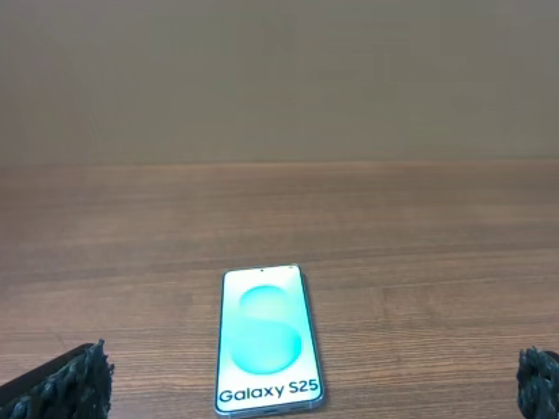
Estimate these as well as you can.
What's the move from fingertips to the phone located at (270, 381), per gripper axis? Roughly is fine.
left by 3 centimeters; down by 15 centimeters; forward by 14 centimeters
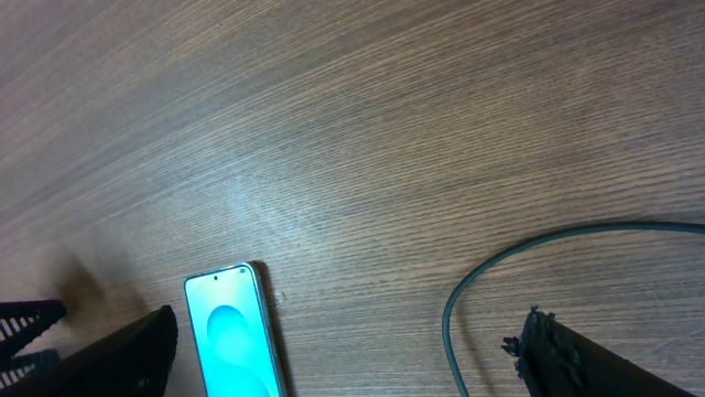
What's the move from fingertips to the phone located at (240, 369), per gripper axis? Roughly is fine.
left by 8 centimeters; down by 15 centimeters; forward by 11 centimeters
